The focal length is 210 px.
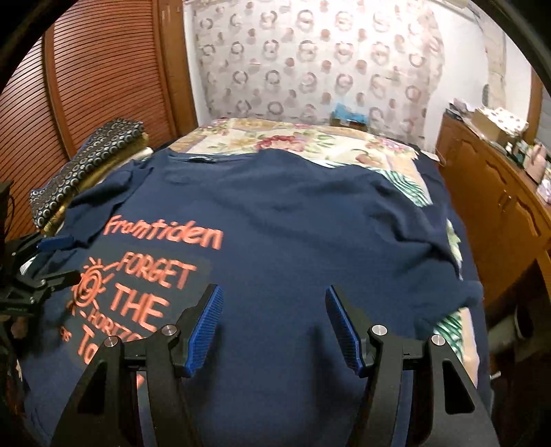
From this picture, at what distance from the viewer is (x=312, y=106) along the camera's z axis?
169.4cm

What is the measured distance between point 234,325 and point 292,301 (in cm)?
5.0

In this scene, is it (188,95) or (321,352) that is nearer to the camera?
(321,352)

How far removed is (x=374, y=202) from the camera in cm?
24.2

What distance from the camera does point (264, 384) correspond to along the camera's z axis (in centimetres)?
12.5

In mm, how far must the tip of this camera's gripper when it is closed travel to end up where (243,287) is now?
61

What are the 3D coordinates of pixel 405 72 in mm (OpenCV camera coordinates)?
(1078, -1356, 1172)

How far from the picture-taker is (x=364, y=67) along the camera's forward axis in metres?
1.293

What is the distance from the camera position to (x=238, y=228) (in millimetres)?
234

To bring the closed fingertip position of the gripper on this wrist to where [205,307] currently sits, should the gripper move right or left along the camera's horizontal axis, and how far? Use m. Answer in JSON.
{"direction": "left", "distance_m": 0.034}

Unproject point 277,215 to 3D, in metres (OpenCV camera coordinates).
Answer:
(0.002, -0.023, 0.245)

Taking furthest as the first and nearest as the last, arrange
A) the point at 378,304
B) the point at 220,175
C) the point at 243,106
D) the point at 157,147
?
1. the point at 243,106
2. the point at 157,147
3. the point at 220,175
4. the point at 378,304

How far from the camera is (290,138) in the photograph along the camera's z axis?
1.051 meters

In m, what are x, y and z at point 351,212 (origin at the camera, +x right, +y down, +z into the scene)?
(0.085, -0.026, 0.237)

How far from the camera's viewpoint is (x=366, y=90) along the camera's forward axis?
1433mm

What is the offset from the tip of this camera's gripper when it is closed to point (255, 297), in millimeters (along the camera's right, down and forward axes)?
(-18, 14, 47)

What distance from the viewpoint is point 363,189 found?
0.850 ft

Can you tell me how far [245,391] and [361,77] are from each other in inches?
80.48

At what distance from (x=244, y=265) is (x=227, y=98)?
2.193m

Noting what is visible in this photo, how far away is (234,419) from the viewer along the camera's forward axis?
10.4cm

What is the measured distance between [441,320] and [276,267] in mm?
158

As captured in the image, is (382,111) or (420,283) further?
(382,111)

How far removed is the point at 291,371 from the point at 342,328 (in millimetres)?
71

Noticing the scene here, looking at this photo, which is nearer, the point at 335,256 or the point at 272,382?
the point at 272,382

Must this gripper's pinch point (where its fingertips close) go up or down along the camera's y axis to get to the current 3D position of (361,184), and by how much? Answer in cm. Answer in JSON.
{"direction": "up", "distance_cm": 10.3}

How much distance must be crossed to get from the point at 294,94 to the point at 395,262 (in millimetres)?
1959

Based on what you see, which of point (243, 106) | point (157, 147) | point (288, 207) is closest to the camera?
point (288, 207)
